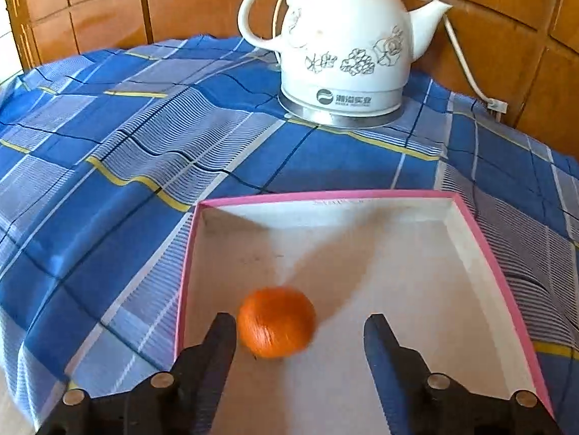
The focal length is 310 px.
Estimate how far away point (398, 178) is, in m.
0.264
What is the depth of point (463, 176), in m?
0.265
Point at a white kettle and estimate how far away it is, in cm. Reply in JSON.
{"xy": [347, 47], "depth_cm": 25.1}
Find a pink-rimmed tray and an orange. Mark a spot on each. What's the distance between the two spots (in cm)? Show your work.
Pink-rimmed tray: pixel (436, 282), depth: about 19.3 cm
Orange: pixel (276, 322), depth: about 13.9 cm
Offset in the image plane: about 10.3 cm
Depth offset = 19.3 - 13.9 = 5.4 cm
Straight-line distance = sqrt(offset in the image plane^2 + depth offset^2) = sqrt(10.3^2 + 5.4^2) = 11.6 cm
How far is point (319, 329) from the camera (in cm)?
17.2
